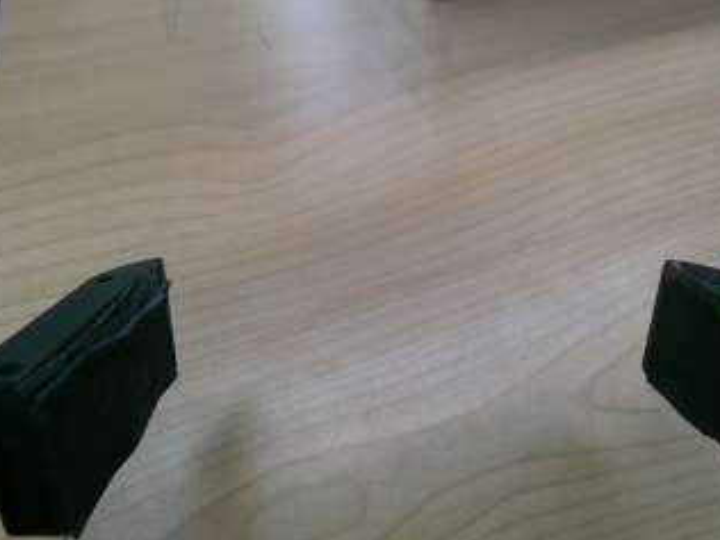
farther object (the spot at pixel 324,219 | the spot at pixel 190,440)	the spot at pixel 324,219
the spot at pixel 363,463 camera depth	11.1 cm
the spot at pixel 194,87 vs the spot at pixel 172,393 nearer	the spot at pixel 172,393
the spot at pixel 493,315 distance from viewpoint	13.0 cm
